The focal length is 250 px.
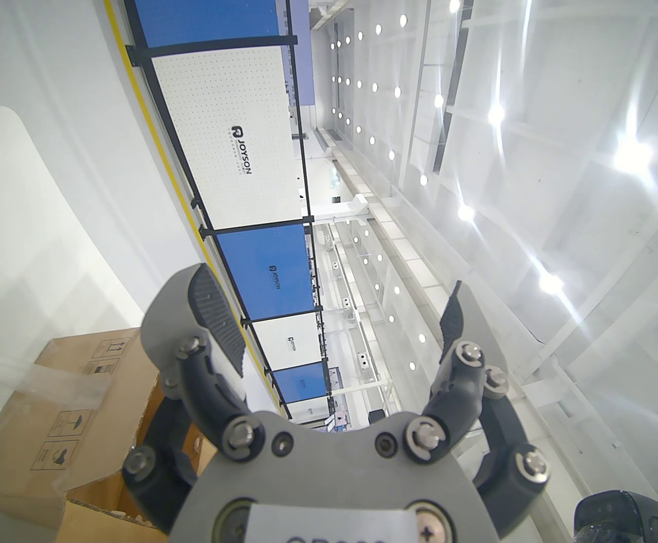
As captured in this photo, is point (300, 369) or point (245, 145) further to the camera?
point (300, 369)

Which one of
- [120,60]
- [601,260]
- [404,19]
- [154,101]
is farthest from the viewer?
[404,19]

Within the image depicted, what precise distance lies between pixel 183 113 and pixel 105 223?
122.5 centimetres

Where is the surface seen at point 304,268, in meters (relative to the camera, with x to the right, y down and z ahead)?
(-0.371, -0.044, 3.195)

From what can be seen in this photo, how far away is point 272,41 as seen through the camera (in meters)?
1.764

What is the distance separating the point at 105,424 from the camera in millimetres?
268

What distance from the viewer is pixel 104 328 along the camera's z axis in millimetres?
495

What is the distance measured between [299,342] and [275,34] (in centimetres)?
385.9

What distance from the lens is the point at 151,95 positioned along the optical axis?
6.054ft

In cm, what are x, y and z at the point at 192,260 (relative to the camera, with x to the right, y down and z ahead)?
(-135.5, -10.6, 232.4)

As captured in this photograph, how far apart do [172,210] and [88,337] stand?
6.865 ft

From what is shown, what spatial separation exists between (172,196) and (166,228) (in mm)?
342

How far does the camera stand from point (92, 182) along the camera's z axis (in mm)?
1235

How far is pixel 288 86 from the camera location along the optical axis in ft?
6.538

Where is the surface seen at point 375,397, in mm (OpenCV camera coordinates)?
(838, 2557, 4923)

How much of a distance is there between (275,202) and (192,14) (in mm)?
1540

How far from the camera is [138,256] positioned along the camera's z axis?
1.560 metres

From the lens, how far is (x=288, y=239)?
2895 mm

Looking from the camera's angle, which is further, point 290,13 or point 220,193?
point 220,193

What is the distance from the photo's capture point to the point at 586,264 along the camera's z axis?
245.8 centimetres

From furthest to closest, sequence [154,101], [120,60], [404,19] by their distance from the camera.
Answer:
[404,19], [154,101], [120,60]

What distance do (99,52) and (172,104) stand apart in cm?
60.4
